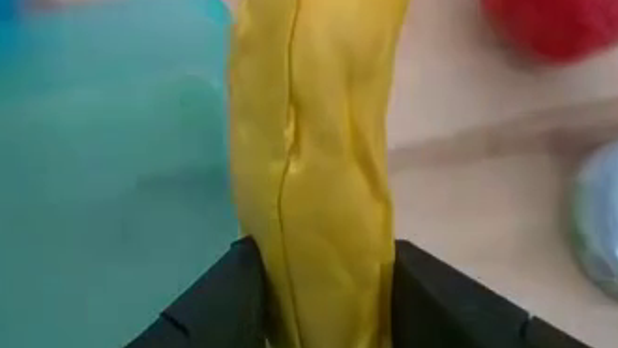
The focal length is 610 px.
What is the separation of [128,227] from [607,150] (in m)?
0.221

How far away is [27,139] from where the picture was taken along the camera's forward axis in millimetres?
280

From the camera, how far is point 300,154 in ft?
0.291

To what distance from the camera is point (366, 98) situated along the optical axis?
0.088 meters

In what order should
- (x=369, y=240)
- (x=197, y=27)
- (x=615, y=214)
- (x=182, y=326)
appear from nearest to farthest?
(x=182, y=326), (x=369, y=240), (x=615, y=214), (x=197, y=27)

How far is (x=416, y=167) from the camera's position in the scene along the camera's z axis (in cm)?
29.7

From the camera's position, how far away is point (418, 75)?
30.6cm

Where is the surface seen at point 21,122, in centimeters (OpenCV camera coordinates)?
(-13.8, -2.5, 28.1)

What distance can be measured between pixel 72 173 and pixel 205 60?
0.274 feet

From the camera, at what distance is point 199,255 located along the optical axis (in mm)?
278

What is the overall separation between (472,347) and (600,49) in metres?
0.232

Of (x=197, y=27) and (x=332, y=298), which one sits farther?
(x=197, y=27)

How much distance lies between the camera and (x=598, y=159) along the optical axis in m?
0.280

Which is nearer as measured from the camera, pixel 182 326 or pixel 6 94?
pixel 182 326

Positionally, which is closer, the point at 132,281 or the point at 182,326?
the point at 182,326

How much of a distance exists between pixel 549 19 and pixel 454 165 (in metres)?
0.080

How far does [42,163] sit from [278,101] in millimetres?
225

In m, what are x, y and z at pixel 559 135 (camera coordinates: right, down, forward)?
(0.124, -0.019, 0.308)

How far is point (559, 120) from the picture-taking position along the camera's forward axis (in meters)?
0.309

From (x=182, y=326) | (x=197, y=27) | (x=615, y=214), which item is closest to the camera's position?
(x=182, y=326)

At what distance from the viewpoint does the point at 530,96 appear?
310mm

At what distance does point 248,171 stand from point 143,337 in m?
0.033

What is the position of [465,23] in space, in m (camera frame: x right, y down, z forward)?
(0.080, -0.078, 0.314)
